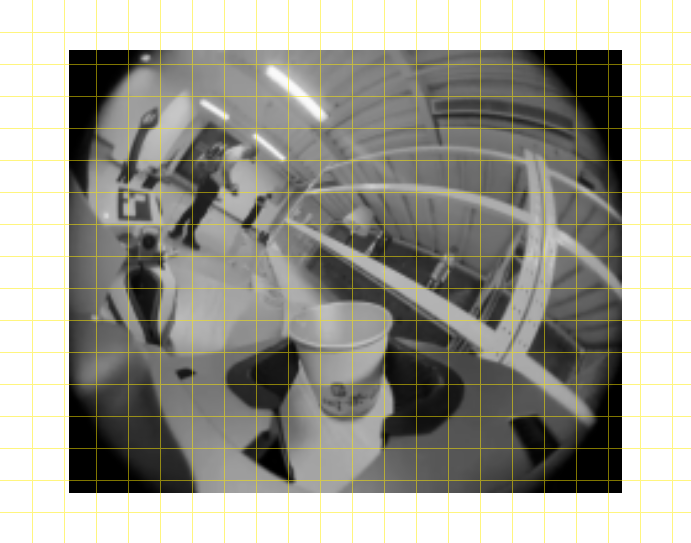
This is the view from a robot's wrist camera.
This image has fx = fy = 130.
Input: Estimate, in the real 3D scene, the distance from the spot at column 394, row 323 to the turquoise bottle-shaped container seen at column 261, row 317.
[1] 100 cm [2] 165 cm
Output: [1]
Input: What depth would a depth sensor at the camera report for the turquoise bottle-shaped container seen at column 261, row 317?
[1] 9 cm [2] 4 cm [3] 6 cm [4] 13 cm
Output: [4]
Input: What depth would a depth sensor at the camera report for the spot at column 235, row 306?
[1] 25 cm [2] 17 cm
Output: [1]
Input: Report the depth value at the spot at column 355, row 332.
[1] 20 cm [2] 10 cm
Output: [2]
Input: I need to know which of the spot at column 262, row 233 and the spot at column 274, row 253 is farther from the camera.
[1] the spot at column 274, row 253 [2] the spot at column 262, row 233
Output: [2]
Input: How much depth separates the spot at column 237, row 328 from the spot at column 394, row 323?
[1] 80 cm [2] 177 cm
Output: [1]
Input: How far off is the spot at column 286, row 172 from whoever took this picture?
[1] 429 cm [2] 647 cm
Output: [1]
